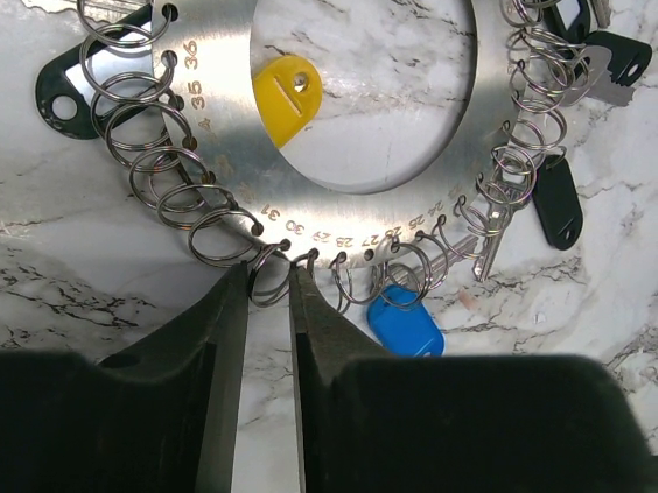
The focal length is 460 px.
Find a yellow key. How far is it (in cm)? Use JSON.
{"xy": [288, 87], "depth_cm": 13.8}
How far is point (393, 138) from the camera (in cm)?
16.2
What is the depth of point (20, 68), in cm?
11.6
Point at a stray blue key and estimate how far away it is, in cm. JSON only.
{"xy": [407, 332], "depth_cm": 17.9}
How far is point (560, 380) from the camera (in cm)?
3.3
